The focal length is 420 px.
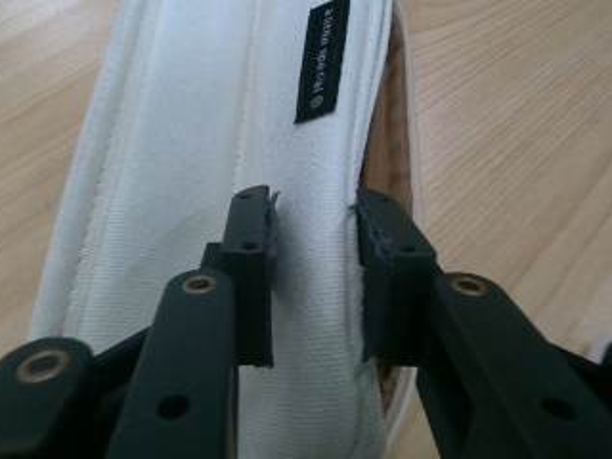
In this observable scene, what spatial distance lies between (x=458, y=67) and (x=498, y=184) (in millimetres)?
56

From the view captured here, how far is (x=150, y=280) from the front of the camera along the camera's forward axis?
127 mm

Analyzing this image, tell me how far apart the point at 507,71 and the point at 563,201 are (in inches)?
2.46

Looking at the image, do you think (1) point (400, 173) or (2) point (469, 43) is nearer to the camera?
(1) point (400, 173)

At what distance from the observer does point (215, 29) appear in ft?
0.552

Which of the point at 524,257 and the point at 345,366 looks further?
the point at 524,257

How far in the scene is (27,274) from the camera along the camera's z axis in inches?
5.08

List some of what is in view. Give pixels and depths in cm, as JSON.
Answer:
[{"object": "white fabric", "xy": [243, 144], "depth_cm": 15.5}, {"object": "small black label", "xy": [322, 60], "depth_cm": 14.0}]

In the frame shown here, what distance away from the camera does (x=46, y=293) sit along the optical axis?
12.3 cm

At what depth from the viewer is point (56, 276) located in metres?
0.123

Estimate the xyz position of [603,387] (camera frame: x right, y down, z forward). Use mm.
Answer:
(44, 24, 64)

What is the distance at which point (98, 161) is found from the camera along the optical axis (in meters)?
0.138

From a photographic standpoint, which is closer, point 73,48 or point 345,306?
point 345,306

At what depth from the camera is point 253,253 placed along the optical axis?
3.17 inches

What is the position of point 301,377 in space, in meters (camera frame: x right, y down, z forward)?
(-0.001, 0.035, 0.098)

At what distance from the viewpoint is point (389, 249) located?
0.082 m

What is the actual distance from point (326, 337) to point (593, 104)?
0.538 ft

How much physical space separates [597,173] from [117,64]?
0.192 m
